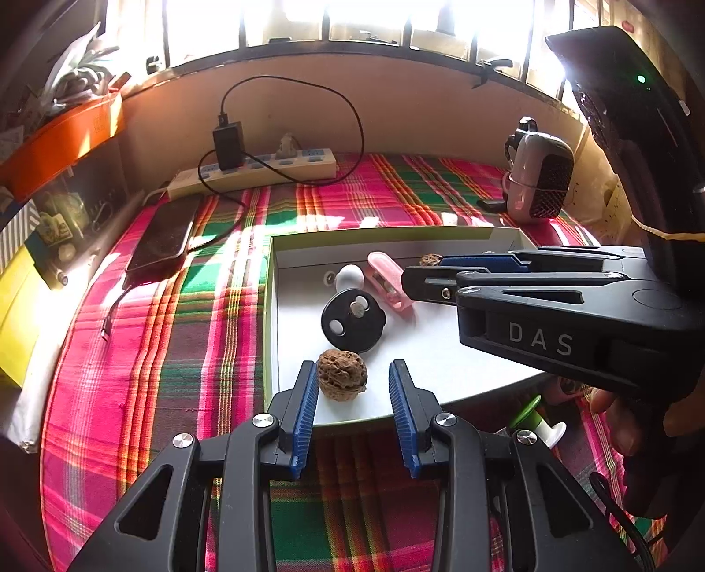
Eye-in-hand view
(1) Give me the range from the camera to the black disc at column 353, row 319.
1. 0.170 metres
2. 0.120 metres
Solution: 1
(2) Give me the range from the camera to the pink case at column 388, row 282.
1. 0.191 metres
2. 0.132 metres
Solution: 1
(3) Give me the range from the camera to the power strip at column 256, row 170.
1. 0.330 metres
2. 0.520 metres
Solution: 1
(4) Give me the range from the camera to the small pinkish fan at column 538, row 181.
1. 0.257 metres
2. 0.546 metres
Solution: 1
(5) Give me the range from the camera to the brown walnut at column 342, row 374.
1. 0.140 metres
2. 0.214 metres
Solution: 1
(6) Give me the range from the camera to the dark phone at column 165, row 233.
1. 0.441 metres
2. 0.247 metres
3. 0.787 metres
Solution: 2
